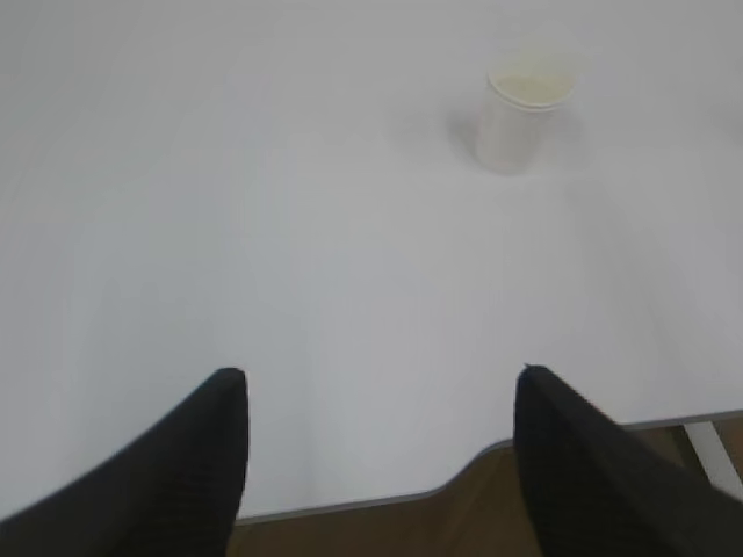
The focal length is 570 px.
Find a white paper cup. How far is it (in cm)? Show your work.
Location: (529, 81)
Opposite edges: (485, 93), (544, 126)
Size in pixels = sqrt((544 - 485)**2 + (126 - 93)**2) = 68 px
True size ~ 5.2 cm
Depth = focal length * true size / size in pixels = 570 * 5.2 / 68 = 43.6 cm
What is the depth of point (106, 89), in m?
0.51
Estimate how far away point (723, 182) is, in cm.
50.8
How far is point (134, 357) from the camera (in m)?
0.35
